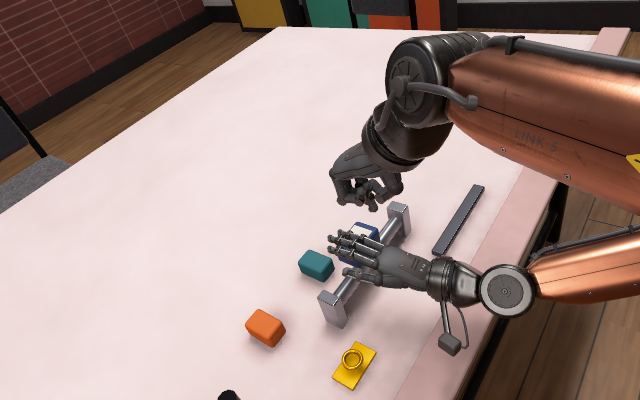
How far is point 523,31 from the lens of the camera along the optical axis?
10.005ft

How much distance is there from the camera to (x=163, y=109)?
1.566m

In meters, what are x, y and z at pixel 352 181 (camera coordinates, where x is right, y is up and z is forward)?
(0.076, 0.043, 1.003)

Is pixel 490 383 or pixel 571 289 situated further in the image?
pixel 490 383

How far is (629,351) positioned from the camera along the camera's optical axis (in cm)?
132.1

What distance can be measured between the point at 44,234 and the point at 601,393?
1630 millimetres

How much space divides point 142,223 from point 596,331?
142.4cm

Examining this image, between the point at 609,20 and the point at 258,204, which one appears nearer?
the point at 258,204

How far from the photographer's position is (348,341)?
699mm

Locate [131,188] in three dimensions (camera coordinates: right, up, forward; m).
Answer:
(-0.532, 0.032, 1.210)

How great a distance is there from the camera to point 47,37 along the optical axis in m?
3.849

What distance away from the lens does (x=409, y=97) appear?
0.325 m

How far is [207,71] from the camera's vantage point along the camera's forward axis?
391.6 centimetres

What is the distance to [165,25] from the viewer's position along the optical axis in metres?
4.690

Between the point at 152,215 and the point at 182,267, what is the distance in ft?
0.779

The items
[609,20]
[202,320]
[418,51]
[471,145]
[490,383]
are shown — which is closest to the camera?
[418,51]

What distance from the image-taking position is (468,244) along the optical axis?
2.586ft

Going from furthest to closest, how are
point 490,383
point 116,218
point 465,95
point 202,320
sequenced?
1. point 490,383
2. point 116,218
3. point 202,320
4. point 465,95

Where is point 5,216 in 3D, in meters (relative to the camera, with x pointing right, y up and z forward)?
(-0.923, -0.048, 1.259)

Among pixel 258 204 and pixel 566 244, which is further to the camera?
pixel 258 204

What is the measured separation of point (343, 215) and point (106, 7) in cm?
432.6

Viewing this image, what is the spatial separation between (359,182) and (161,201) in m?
0.771

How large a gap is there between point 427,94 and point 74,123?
4125mm
